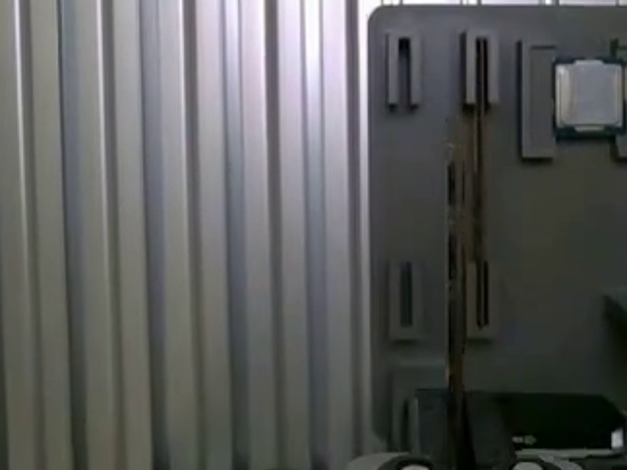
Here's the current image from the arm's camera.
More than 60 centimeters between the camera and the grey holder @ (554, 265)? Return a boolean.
False

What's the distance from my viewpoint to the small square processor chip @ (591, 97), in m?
0.345 meters

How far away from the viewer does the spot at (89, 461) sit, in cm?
40.0 centimeters

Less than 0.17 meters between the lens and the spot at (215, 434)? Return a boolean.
False

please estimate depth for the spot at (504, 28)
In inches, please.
14.0 inches

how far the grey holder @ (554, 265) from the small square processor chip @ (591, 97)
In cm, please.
8.4 centimeters

